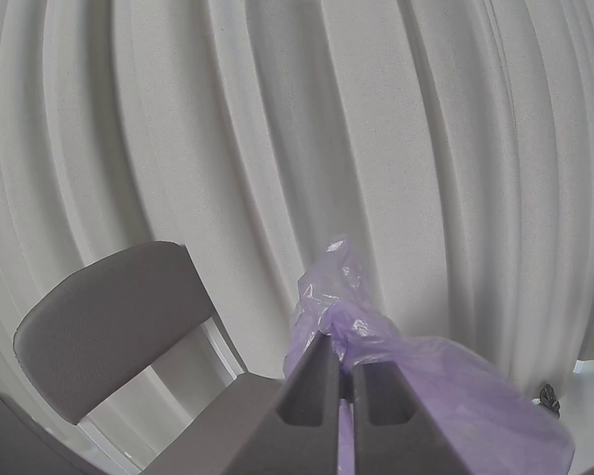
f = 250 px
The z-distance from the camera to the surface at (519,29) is 236 millimetres.
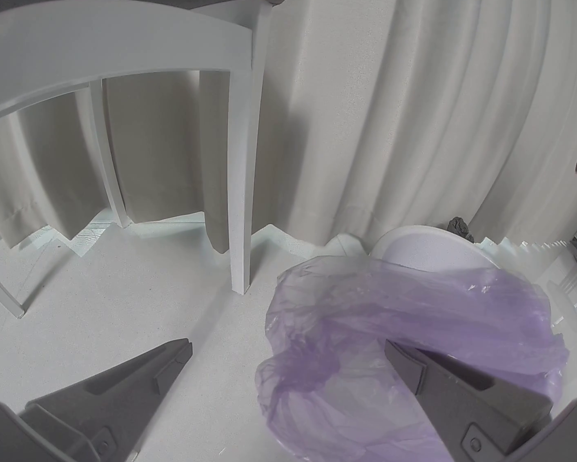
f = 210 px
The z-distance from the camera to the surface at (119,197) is 426 millimetres.
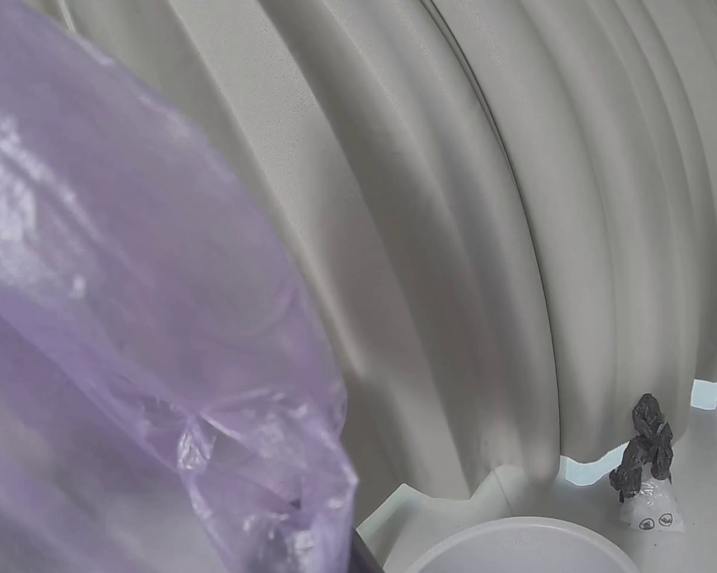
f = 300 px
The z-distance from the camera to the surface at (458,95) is 300 millimetres.
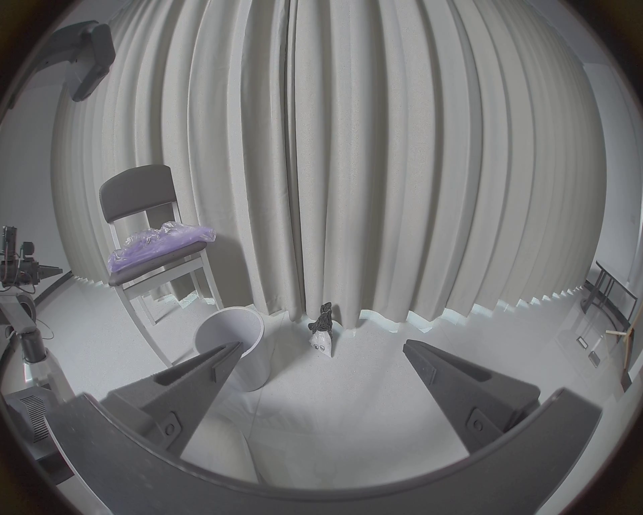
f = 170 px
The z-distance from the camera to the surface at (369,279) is 761 millimetres.
